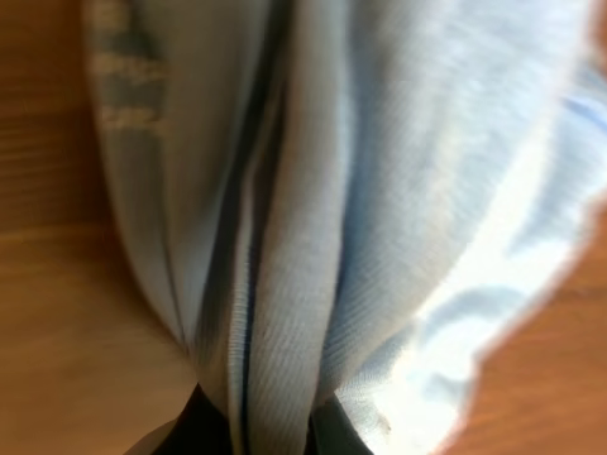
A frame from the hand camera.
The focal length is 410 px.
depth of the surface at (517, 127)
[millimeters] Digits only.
170

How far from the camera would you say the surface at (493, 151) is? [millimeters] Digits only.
172

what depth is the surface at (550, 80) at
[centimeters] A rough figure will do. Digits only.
16

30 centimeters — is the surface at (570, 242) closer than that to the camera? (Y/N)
Y.

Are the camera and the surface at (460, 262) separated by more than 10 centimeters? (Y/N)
Y.

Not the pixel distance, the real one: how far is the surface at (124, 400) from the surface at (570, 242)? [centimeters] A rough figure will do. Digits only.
23

